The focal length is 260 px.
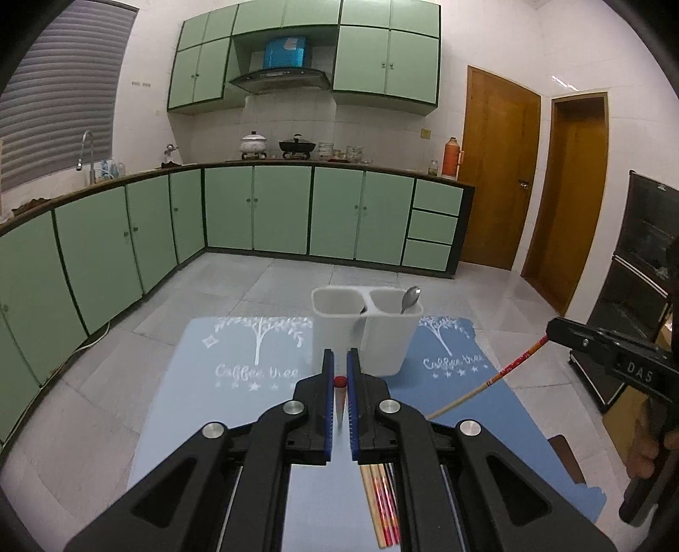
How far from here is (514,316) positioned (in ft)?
5.240

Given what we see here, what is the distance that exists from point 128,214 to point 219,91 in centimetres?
130.4

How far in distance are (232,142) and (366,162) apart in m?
1.342

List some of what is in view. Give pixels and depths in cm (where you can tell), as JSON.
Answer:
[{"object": "red-tipped chopstick", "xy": [340, 397]}, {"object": "blue mat", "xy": [238, 407], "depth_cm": 31.0}, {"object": "white holder", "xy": [364, 335], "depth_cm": 34.8}, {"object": "spoon", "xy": [410, 298], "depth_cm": 38.1}]

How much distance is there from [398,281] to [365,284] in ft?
0.910

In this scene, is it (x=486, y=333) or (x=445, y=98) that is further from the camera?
(x=445, y=98)

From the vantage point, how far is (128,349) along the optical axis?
0.959m

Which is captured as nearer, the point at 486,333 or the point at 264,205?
the point at 486,333

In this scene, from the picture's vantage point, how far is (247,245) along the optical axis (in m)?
2.053

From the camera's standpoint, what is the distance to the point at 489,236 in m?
2.338

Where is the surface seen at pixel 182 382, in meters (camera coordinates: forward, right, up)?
(0.324, -0.239, -0.142)

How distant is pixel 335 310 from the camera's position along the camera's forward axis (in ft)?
1.255

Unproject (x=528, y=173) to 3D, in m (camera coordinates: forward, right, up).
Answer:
(1.951, 1.939, 1.184)

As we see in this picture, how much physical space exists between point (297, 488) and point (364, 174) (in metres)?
1.815

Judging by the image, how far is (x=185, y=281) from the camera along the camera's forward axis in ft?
5.265

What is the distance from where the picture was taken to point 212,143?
6.970 ft

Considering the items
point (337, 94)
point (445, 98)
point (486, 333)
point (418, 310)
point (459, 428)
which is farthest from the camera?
point (445, 98)

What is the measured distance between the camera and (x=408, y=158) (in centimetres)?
207.8
